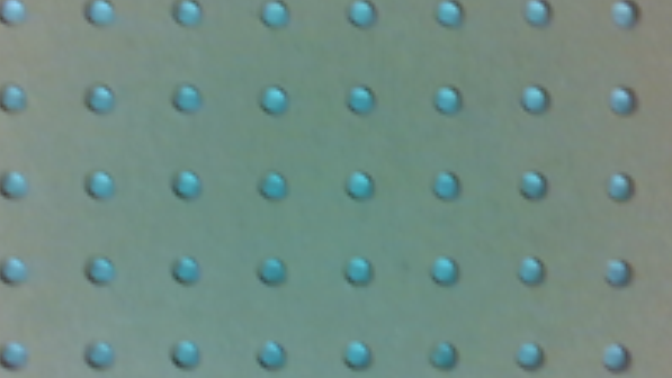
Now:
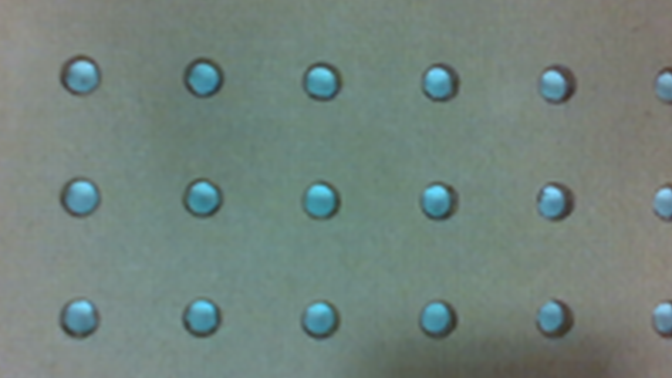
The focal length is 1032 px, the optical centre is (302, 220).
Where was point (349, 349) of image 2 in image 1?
out of view
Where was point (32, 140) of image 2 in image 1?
out of view
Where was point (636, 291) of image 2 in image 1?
out of view
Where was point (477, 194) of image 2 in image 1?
out of view
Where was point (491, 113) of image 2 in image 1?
out of view
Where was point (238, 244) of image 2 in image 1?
out of view
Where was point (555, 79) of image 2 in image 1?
out of view
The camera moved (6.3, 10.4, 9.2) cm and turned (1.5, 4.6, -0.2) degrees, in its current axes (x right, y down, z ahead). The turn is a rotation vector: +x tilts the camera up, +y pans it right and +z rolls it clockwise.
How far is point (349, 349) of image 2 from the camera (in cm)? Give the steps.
Match in image 1: out of view, so can't triangulate
Estimated depth ≈ 22.1 cm
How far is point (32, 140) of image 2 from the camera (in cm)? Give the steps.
Match in image 1: out of view, so can't triangulate
Estimated depth ≈ 21.5 cm
